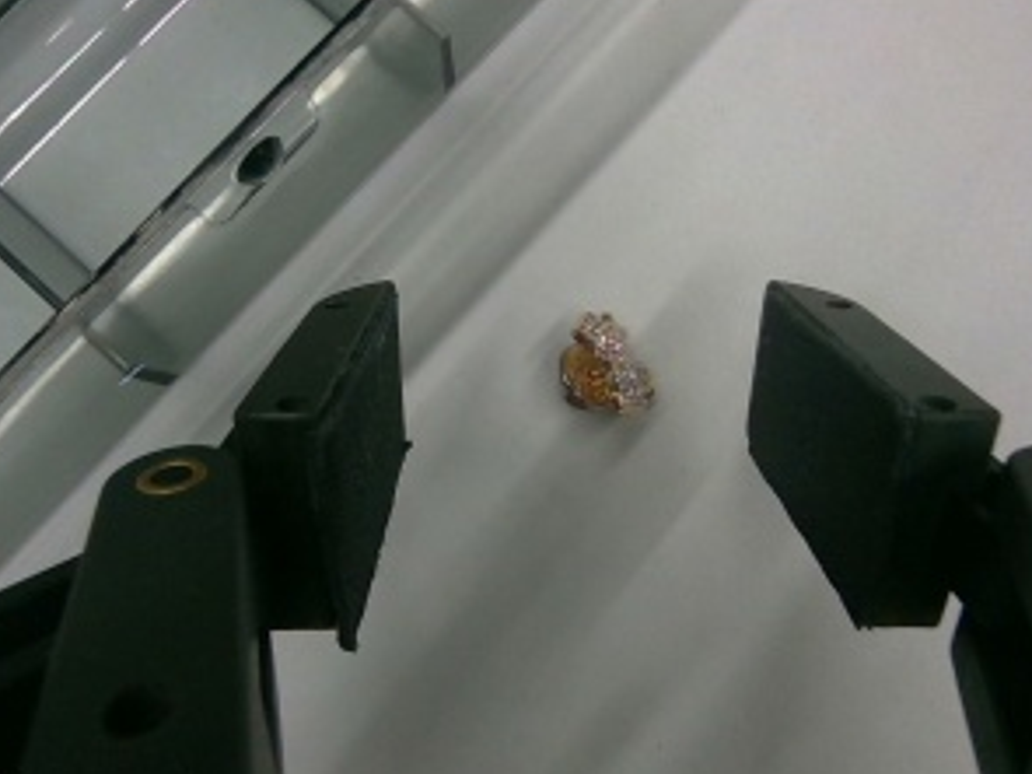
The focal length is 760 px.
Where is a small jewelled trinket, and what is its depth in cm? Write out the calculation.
Pixel: (606, 365)
Endpoints: (606, 313), (606, 411)
Apparent span = 411 − 313 = 98 px
Physical span ≈ 1.5 cm
Depth = focal length × physical span / apparent span = 760 × 1.5 / 98 = 11.6 cm
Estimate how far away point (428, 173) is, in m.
0.12
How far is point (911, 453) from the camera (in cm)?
6.8
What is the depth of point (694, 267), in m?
0.12
